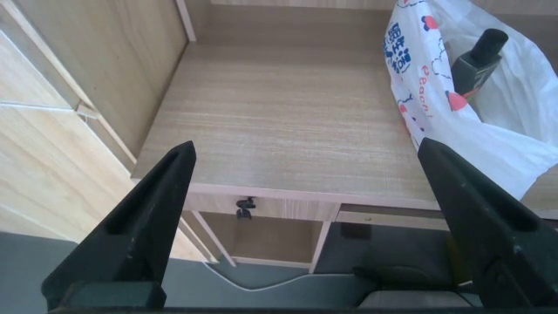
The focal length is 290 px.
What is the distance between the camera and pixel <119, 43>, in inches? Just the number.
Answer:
14
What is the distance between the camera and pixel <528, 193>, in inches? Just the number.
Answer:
15
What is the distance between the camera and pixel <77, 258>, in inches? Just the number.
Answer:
3
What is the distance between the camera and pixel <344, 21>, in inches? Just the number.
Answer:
22
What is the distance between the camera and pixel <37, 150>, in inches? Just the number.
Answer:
16
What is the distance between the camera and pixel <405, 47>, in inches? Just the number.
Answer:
16
